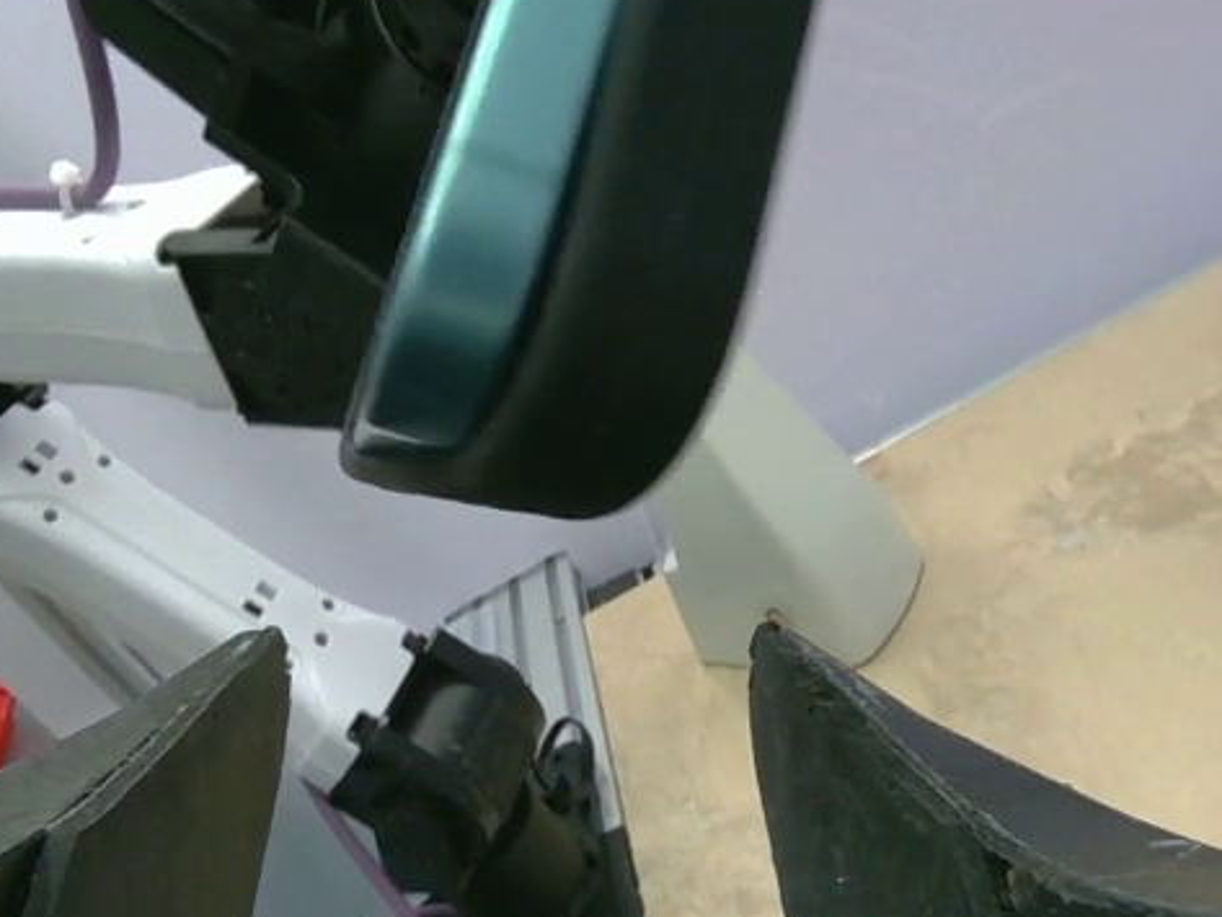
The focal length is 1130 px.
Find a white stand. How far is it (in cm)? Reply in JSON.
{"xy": [799, 551], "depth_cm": 53.1}
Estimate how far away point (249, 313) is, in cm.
29.7
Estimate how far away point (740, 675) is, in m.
0.598
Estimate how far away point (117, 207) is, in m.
0.335
